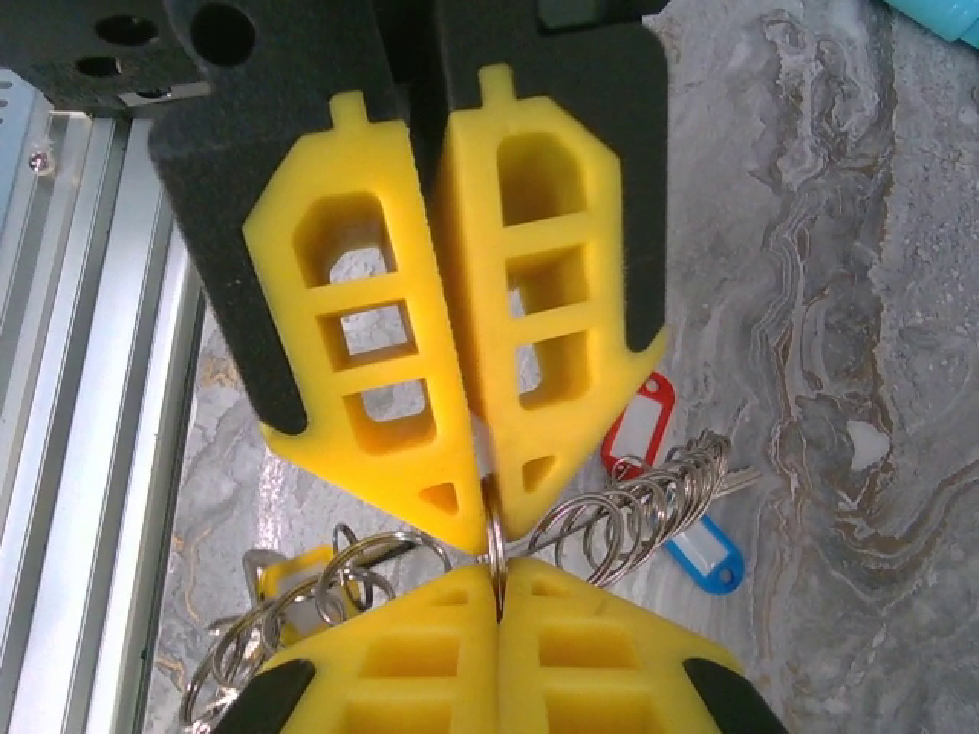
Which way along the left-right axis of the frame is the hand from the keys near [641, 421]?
Left.

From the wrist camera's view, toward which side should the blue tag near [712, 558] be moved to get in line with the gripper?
Left.

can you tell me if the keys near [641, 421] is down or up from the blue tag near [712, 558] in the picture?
Up.

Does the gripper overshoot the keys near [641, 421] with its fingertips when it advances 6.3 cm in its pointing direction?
No.

